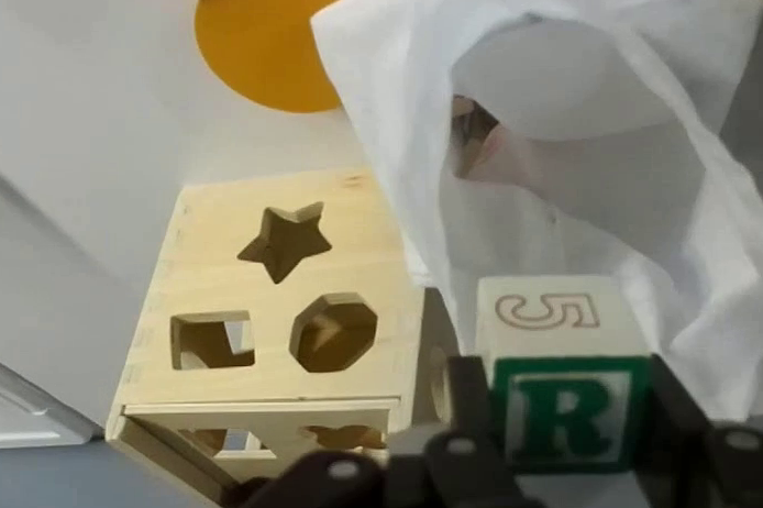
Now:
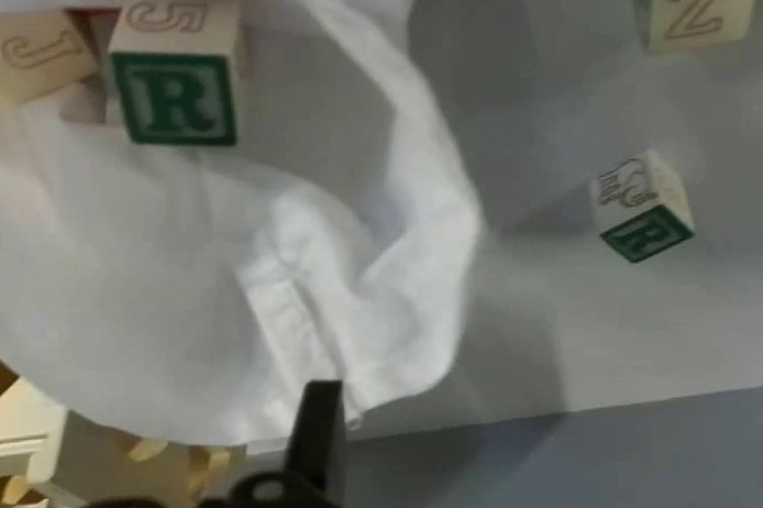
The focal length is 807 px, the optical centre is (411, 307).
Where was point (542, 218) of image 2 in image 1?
out of view
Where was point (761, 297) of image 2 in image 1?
out of view
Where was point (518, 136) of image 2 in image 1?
out of view
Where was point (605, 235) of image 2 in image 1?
out of view
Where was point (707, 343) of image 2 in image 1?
out of view
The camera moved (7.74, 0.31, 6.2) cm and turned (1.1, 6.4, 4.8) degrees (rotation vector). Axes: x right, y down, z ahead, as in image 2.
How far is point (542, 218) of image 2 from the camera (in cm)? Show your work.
Same point in image 1: out of view, so can't triangulate
Depth by eye: about 36.8 cm
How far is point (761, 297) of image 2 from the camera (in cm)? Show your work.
Same point in image 1: out of view, so can't triangulate
Depth by eye: about 42.9 cm
